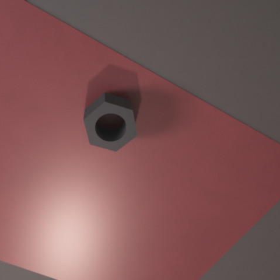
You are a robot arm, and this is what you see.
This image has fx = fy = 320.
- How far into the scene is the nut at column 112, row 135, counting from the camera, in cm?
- The estimated depth of the nut at column 112, row 135 from the camera is 21.8 cm.
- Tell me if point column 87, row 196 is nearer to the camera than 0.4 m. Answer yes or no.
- yes
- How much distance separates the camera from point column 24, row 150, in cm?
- The z-distance from the camera to point column 24, row 150 is 22.7 cm.
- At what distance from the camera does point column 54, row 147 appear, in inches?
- Looking through the camera, point column 54, row 147 is about 9.0 in away.
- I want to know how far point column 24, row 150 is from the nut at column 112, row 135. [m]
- The distance separating point column 24, row 150 and the nut at column 112, row 135 is roughly 0.067 m.
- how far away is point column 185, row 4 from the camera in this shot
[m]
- Measured from the camera, point column 185, row 4 is 0.191 m away.
